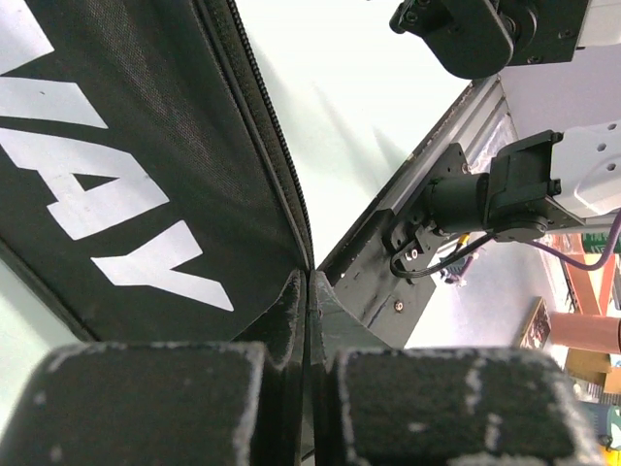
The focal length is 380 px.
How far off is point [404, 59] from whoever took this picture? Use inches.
Approximately 16.9 in
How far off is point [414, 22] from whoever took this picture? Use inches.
Approximately 6.8 in
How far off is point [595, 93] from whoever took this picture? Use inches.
Approximately 21.5 in
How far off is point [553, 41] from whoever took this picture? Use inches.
Approximately 6.9 in
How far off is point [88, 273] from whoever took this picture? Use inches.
Approximately 8.2 in
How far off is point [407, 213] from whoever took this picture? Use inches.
Approximately 15.6 in
